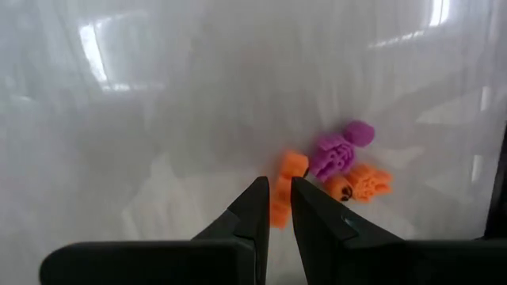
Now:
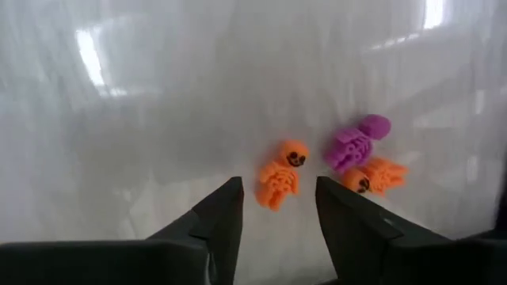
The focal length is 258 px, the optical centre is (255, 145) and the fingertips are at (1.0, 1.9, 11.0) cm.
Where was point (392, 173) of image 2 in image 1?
[377, 181]
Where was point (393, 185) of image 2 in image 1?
[378, 193]
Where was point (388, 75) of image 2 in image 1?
[376, 78]
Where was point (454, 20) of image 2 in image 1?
[459, 18]
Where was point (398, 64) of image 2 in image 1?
[386, 66]
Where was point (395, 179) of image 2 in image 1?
[381, 186]
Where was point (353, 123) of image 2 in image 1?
[337, 128]
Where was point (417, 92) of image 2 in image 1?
[406, 95]
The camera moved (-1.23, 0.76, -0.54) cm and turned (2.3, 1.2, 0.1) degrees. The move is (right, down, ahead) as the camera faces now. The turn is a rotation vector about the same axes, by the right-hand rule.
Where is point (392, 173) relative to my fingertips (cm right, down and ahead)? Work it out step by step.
Match in image 1: (377, 181)
Lens distortion: small
With the camera's turn undone = (377, 181) rotated by (-2.3, -1.2, -0.1) degrees = (371, 191)
Parallax in x = 371 - 392 = -21 px
Pixels from centre = 371 - 255 = 116 px
Depth = (focal length * move right - pixels from centre * move ahead) / parallax = (258 * (-1.23) - 116 * (-0.54)) / (-21) = (-317.34 - (-62.64)) / (-21) = -254.7 / (-21) = 12.1 cm
Right of the camera = (x - centre x) * depth / focal length = (392 - 255) * 12.1 / 258 = 6.4 cm
Down from the camera = (y - centre y) * depth / focal length = (173 - 145) * 12.1 / 258 = 1.3 cm
Offset = (right, down, depth) - fingertips = (6.4, 1.3, 12.1) - (1.0, 1.9, 11.0) = (5.4, -0.6, 1.1) cm
Between the fingers? no
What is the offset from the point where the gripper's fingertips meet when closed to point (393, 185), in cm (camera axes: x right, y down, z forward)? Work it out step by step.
Match in image 1: (378, 193)
Lens distortion: small
With the camera's turn undone = (378, 193) rotated by (-2.3, -1.2, -0.1) degrees = (373, 203)
Parallax in x = 373 - 393 = -20 px
Pixels from centre = 373 - 255 = 118 px
Depth = (focal length * move right - pixels from centre * move ahead) / parallax = (258 * (-1.23) - 118 * (-0.54)) / (-20) = (-317.34 - (-63.72)) / (-20) = -253.62 / (-20) = 12.7 cm
Right of the camera = (x - centre x) * depth / focal length = (393 - 255) * 12.7 / 258 = 6.8 cm
Down from the camera = (y - centre y) * depth / focal length = (185 - 145) * 12.7 / 258 = 2.0 cm
Offset = (right, down, depth) - fingertips = (6.8, 2.0, 12.7) - (1.0, 1.9, 11.0) = (5.8, 0.1, 1.7) cm
Between the fingers? no
